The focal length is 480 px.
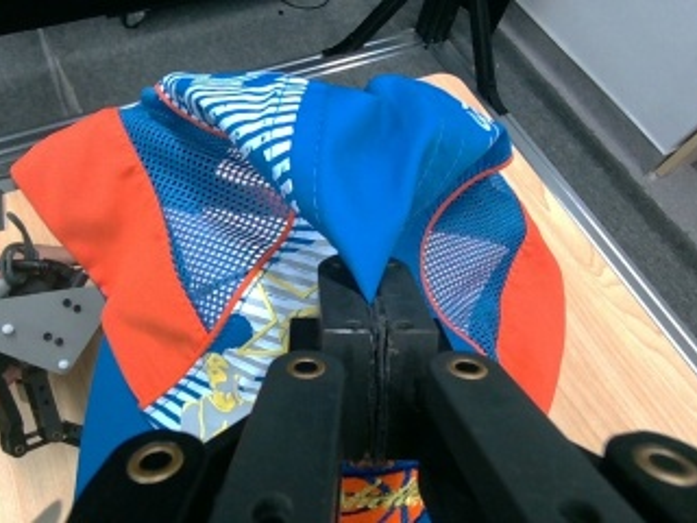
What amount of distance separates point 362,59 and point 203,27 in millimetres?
507

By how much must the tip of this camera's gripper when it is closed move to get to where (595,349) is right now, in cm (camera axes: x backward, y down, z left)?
(-33.2, 7.4, -22.3)

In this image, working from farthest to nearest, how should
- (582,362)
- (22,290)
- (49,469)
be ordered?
(582,362) > (49,469) > (22,290)

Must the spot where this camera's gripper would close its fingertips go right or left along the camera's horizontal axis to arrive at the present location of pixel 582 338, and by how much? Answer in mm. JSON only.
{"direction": "right", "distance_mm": 213}

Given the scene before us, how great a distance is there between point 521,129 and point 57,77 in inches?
52.57

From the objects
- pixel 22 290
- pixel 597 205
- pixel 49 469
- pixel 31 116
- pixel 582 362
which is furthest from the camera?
pixel 597 205

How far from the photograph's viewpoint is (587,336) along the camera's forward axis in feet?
1.476

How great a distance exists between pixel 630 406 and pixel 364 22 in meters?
1.290

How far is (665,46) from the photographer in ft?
4.086

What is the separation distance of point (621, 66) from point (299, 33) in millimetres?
945

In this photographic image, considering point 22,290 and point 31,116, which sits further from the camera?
point 31,116

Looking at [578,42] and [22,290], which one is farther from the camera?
[578,42]

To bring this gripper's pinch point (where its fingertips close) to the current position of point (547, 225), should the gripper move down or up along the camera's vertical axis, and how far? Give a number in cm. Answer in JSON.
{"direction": "up", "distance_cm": 4.4}

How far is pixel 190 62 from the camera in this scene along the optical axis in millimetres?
1370

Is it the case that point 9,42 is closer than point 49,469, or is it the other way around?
point 49,469

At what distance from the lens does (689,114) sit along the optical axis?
1.260 m

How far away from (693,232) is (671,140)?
0.835 feet

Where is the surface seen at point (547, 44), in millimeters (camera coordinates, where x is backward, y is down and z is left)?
(-1518, -681, -623)

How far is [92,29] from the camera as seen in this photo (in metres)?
1.365

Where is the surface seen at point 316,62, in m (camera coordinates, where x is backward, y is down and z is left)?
(-1.440, -0.609, 0.098)

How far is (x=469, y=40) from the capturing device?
159.8 cm

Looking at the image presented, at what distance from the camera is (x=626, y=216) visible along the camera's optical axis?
1.333m

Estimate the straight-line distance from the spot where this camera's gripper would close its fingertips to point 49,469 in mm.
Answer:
343

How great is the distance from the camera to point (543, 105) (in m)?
1.496

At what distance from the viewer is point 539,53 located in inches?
60.99

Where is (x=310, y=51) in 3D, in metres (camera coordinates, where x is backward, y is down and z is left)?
(-1.469, -0.656, 0.121)

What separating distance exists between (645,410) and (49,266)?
48.0cm
